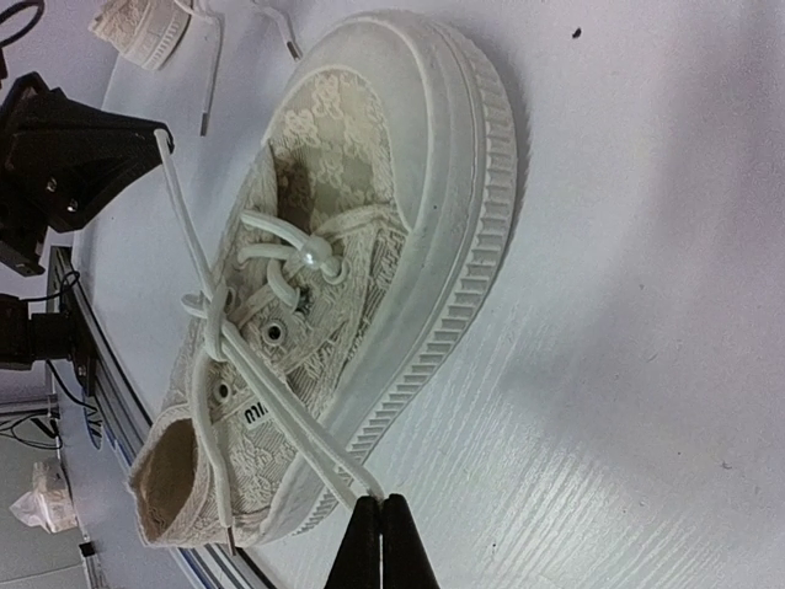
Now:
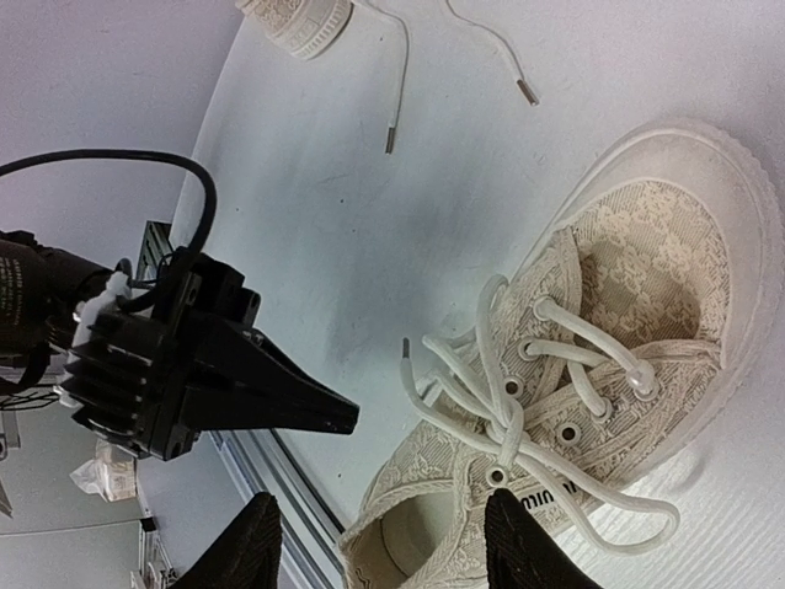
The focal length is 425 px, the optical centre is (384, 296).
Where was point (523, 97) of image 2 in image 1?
[290, 55]
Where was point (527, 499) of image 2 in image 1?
[250, 411]
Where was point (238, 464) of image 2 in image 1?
[127, 458]
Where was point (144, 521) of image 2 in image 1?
[84, 547]
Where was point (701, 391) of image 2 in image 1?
[393, 263]
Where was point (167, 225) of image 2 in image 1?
[69, 249]
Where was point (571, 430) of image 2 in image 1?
[276, 329]
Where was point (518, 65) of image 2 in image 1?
[291, 30]
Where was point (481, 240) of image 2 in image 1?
hidden
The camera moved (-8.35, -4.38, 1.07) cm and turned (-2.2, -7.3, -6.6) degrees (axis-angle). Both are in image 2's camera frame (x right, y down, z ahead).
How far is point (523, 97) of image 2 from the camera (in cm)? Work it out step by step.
In image 1: (290, 55)
Lens distortion: too large to triangulate
Depth ≈ 20.3 cm
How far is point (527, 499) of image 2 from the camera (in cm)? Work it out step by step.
In image 1: (250, 411)
Lens distortion: too large to triangulate
Depth ≈ 13.6 cm
